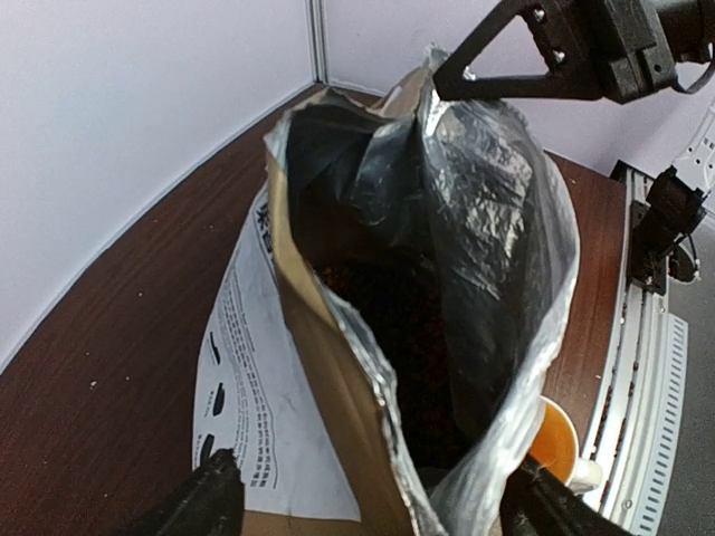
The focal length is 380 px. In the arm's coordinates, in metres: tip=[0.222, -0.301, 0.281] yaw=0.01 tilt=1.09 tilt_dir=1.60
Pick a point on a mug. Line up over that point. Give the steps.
Mug: at (554, 447)
Going straight down, the gripper lands at: (377, 514)
Offset right in the picture ≈ 0.143 m
Offset up in the picture ≈ 0.039 m
Picture right, in the arm's axes = (cos(yaw), sin(yaw)) = (cos(0.01), sin(0.01)) = (1.000, 0.010)
Picture up, in the arm's axes = (-sin(yaw), cos(yaw)) = (-0.010, 1.000)
Move = offset right × picture right + offset up × picture up = 0.143 × (1.000, 0.010) + 0.039 × (-0.010, 1.000) = (0.143, 0.040) m
Target = tip + move = (0.222, -0.301) + (0.143, 0.040) = (0.365, -0.261) m
Distance to move = √(0.143² + 0.040²) = 0.148 m
Already lined up (within 0.02 m)? 0.148 ≥ 0.02, so no
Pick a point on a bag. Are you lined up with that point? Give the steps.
Bag: at (440, 159)
Going straight down, the gripper lands at: (377, 514)
Offset right in the picture ≈ 0.037 m
Offset up in the picture ≈ 0.154 m
Picture right, in the arm's axes = (cos(yaw), sin(yaw)) = (cos(0.01), sin(0.01)) = (1.000, 0.010)
Picture up, in the arm's axes = (-sin(yaw), cos(yaw)) = (-0.010, 1.000)
Move = offset right × picture right + offset up × picture up = 0.037 × (1.000, 0.010) + 0.154 × (-0.010, 1.000) = (0.035, 0.154) m
Target = tip + move = (0.222, -0.301) + (0.035, 0.154) = (0.257, -0.147) m
Distance to move = √(0.035² + 0.154²) = 0.158 m
Lined up (within 0.02 m)? 0.158 ≥ 0.02, so no
